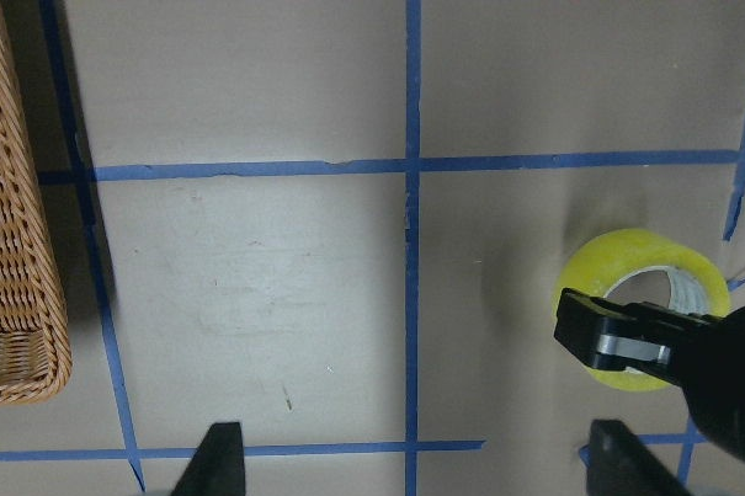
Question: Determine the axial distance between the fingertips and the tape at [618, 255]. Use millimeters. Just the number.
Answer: 244

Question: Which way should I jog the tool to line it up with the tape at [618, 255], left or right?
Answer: right

